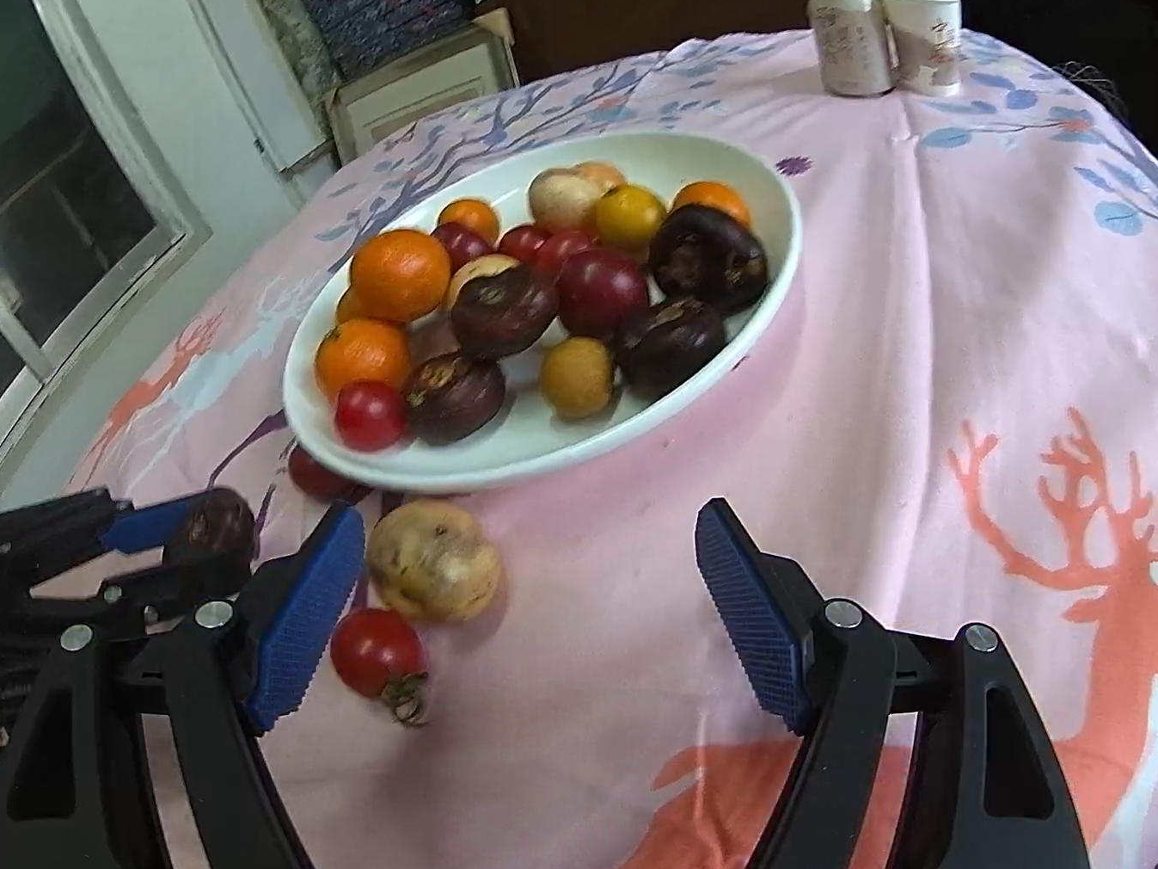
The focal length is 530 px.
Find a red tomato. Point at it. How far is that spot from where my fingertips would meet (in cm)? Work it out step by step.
Where the fingertips would meet: pixel (536, 515), depth: about 12.9 cm
Red tomato: pixel (368, 417), depth: about 19.8 cm
Ahead = object depth - fingertip depth = 19.8 - 12.9 = 6.9 cm
Right of the fingertips: about -6.4 cm
Down from the fingertips: about -1.8 cm
Distance = sqrt(ahead^2 + right^2 + down^2) = sqrt(6.9^2 + (-6.4)^2 + (-1.8)^2) = 9.6 cm
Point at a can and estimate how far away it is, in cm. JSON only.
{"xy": [846, 13], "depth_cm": 27.5}
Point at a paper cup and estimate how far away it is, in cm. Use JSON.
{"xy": [927, 48], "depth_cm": 25.4}
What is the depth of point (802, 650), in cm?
6.5
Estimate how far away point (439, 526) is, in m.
0.15
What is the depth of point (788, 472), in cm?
14.9
